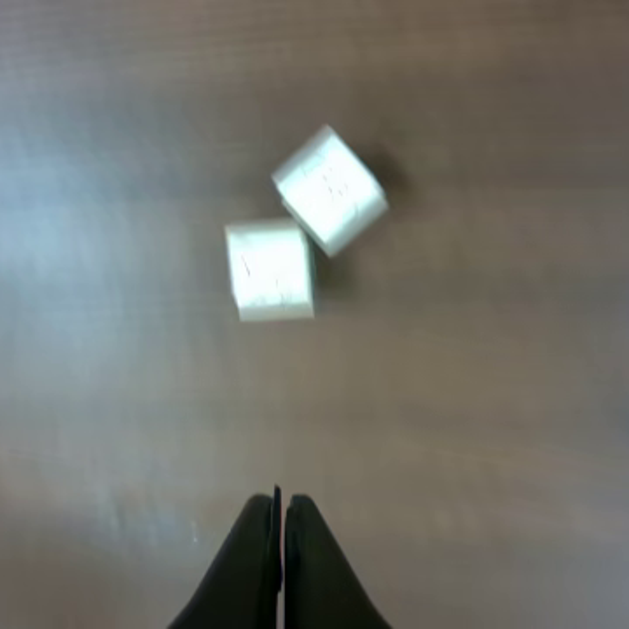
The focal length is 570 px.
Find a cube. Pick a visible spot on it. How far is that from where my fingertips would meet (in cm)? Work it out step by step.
Where the fingertips would meet: at (280, 521), depth ≈ 9.5 cm
Cube: at (331, 191), depth ≈ 21.9 cm
Forward = object depth - fingertip depth = 21.9 - 9.5 = 12.4 cm
Right of the fingertips ≈ 1.9 cm
Down from the fingertips ≈ -8.2 cm
Straight-line distance = √(forward² + right² + down²) = √(12.4² + 1.9² + (-8.2)²) = 15.0 cm
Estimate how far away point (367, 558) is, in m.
0.266
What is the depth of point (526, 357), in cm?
24.5
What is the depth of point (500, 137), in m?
0.235
